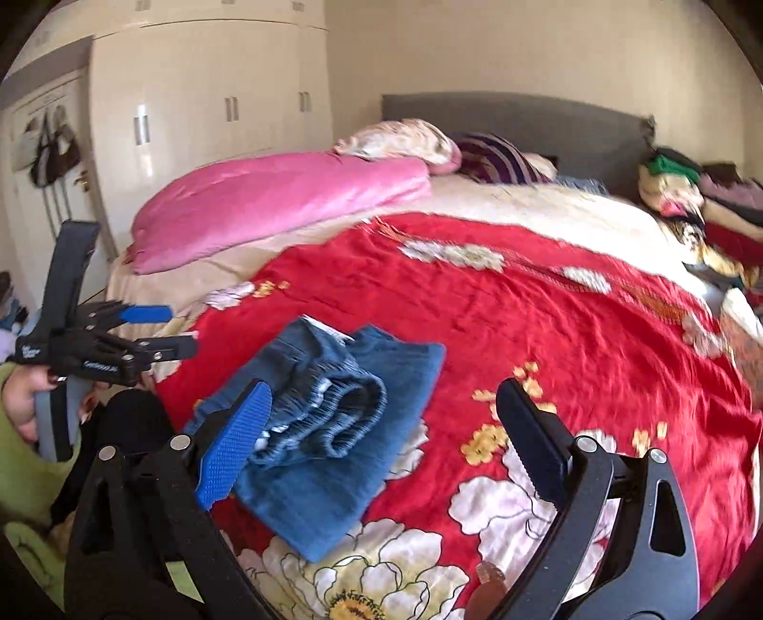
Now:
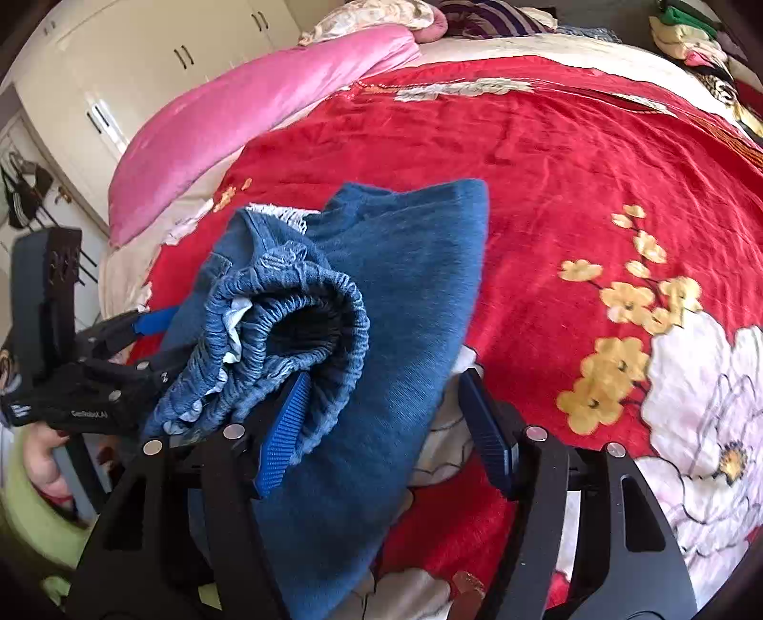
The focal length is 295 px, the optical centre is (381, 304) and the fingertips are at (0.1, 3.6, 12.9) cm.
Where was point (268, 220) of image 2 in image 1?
[326, 335]
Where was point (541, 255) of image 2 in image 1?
[464, 385]
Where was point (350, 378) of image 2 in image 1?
[367, 426]
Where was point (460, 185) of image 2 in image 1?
[431, 346]
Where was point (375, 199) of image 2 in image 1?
[387, 342]
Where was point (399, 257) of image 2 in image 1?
[394, 374]
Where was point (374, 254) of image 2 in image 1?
[382, 370]
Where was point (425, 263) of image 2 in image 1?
[406, 380]
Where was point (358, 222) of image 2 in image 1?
[374, 351]
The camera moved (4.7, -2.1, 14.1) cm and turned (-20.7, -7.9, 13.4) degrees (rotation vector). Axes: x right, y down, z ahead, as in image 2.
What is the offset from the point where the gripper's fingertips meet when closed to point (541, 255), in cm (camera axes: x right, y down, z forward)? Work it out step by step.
Match in image 1: (464, 385)
Lens distortion: too large to triangulate
Depth by eye ≈ 12.9 cm
Right of the camera ≈ 7.9 cm
Down from the camera ≈ -2.4 cm
From the fingertips = (right, down, depth) − fingertips = (7.9, -2.4, 12.9) − (0.1, 3.6, 12.9) = (7.8, -6.0, 0.0) cm
Would closing now pinch that exact spot? no
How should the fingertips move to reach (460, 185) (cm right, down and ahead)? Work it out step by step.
Match in image 1: (431, 346)
Lens distortion: too large to triangulate
Depth by eye ≈ 13.2 cm
Right of the camera ≈ 3.9 cm
Down from the camera ≈ -5.8 cm
From the fingertips = (right, down, depth) − fingertips = (3.9, -5.8, 13.2) − (0.1, 3.6, 12.9) = (3.8, -9.4, 0.3) cm
Would closing now pinch that exact spot? no
